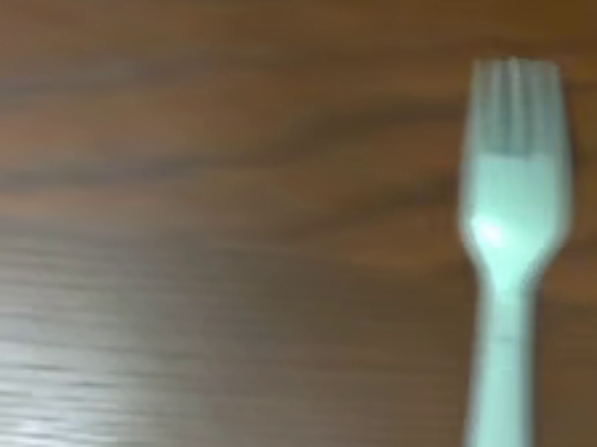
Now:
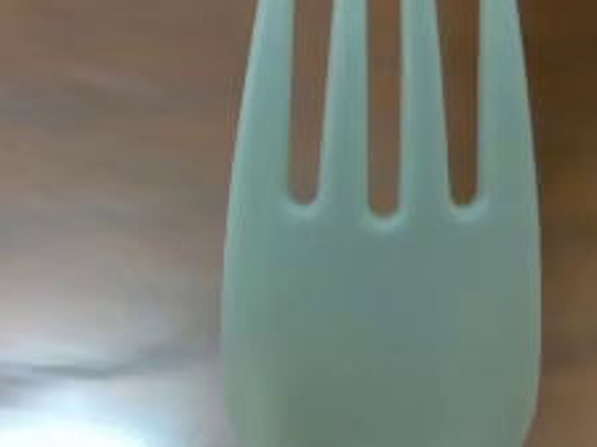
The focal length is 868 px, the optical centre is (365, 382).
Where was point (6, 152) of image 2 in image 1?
[193, 11]
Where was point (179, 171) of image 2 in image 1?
[299, 33]
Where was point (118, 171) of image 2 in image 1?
[261, 29]
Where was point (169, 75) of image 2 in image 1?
out of view
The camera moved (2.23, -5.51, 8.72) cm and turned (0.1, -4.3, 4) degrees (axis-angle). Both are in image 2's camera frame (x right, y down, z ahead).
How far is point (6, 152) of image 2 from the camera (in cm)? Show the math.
In image 1: (193, 11)
Lens distortion: small
Without the rotation = (193, 11) rotated by (-0.1, 4.3, -4) degrees = (235, 28)
Disparity in x = 235 - 6 = 229 px
Pixels from centre = 235 - 365 = -130 px
Depth = (focal length * move right - pixels from centre * move ahead) / disparity = (868 * 2.23 - (-130) * 8.72) / 229 = (1935.64 - (-1133.6)) / 229 = 3069.24 / 229 = 13.4 cm
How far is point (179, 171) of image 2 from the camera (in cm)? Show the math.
In image 1: (299, 33)
Lens distortion: small
Without the rotation = (299, 33) rotated by (-0.1, 4.3, -4) degrees = (340, 39)
Disparity in x = 340 - 179 = 161 px
Pixels from centre = 340 - 365 = -25 px
Depth = (focal length * move right - pixels from centre * move ahead) / disparity = (868 * 2.23 - (-25) * 8.72) / 161 = (1935.64 - (-218)) / 161 = 2153.64 / 161 = 13.4 cm
